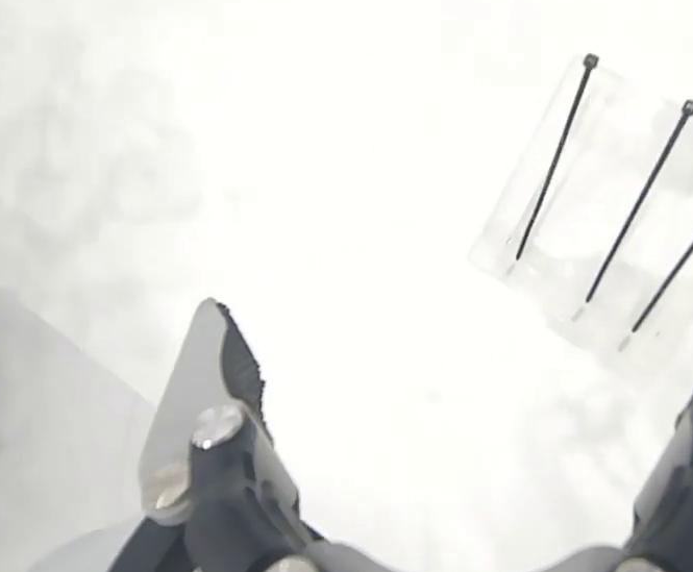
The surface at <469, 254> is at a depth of 24 cm.
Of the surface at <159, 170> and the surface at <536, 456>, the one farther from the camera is the surface at <159, 170>.
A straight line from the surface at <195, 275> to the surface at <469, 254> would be 20 cm long.
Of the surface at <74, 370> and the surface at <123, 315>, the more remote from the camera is the surface at <74, 370>.
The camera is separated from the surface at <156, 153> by 36 cm.
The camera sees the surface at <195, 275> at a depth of 36 cm.
